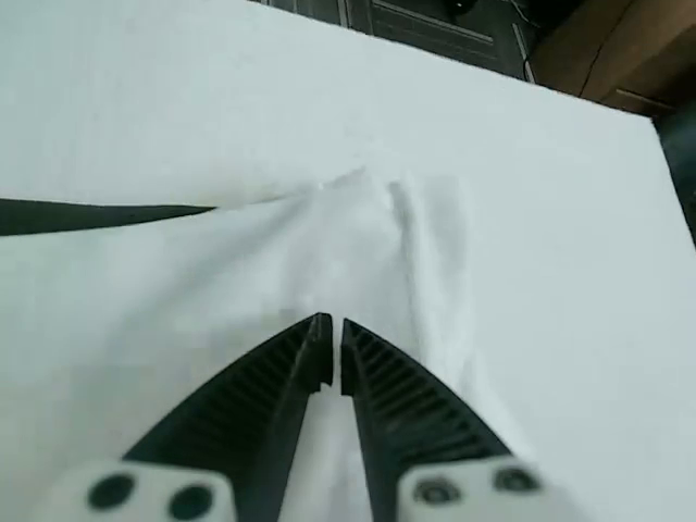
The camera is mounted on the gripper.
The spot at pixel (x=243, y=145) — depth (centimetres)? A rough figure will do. Approx. 22 centimetres.
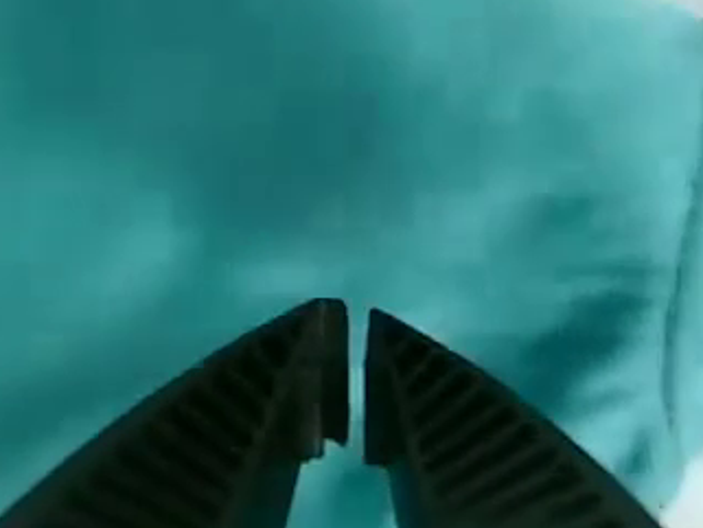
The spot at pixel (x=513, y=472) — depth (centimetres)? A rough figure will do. Approx. 10 centimetres.
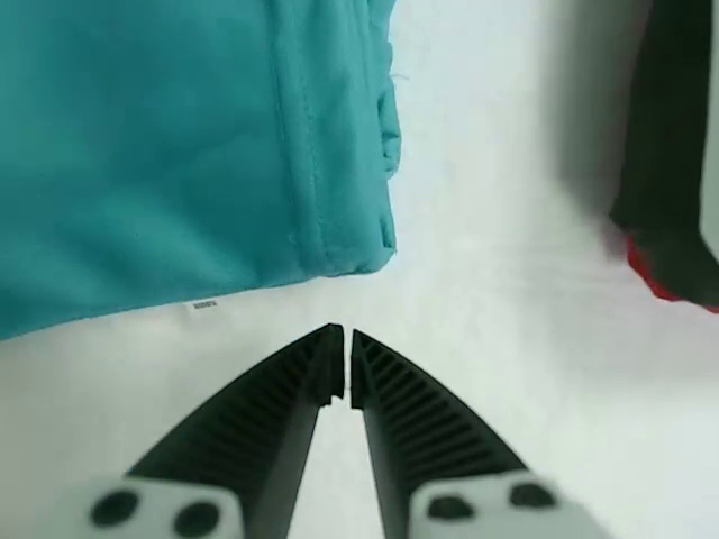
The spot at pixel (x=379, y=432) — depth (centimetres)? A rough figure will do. Approx. 10 centimetres.
